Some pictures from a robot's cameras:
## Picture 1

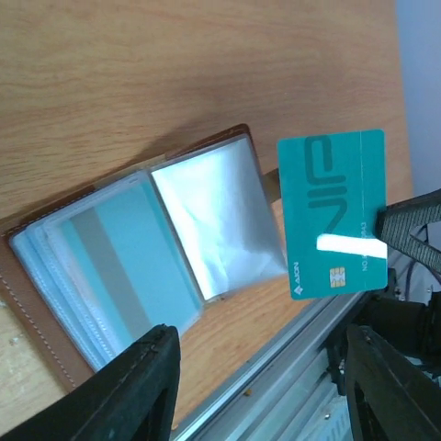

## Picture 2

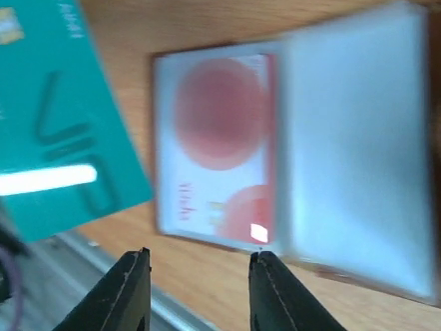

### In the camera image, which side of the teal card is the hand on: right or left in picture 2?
right

